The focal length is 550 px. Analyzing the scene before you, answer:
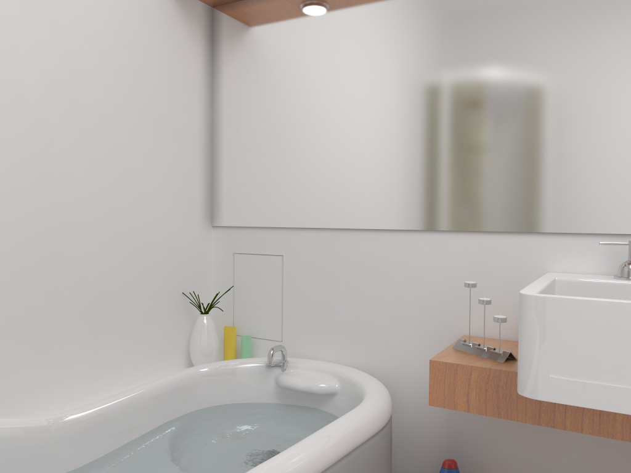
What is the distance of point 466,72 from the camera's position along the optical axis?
1.72 m

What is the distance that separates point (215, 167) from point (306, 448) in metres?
1.31

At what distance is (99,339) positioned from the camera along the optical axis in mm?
1772

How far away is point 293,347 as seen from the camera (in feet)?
6.79

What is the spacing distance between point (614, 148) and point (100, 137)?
154 cm

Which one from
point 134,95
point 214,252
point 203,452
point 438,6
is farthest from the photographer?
point 214,252

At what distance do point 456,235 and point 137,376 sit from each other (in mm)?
1197

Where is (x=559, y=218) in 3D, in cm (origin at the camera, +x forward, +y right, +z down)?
(160, 71, -5)

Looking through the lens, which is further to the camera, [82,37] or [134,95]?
[134,95]

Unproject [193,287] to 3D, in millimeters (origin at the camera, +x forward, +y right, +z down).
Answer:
(2153, -482, 200)

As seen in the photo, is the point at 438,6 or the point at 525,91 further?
the point at 438,6

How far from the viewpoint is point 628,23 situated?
1.50 metres

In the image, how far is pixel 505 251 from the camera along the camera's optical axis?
1.68 m

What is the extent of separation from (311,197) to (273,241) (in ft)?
0.78

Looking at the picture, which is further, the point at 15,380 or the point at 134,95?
the point at 134,95

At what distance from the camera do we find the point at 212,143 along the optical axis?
223 centimetres

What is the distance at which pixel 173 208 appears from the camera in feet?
6.71

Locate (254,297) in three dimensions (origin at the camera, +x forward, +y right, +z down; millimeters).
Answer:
(2155, -242, 242)

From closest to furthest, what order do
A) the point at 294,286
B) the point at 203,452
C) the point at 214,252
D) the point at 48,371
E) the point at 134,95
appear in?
the point at 203,452 → the point at 48,371 → the point at 134,95 → the point at 294,286 → the point at 214,252

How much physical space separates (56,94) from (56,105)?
1.3 inches

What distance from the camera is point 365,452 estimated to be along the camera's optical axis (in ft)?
4.58

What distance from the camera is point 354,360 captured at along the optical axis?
195cm
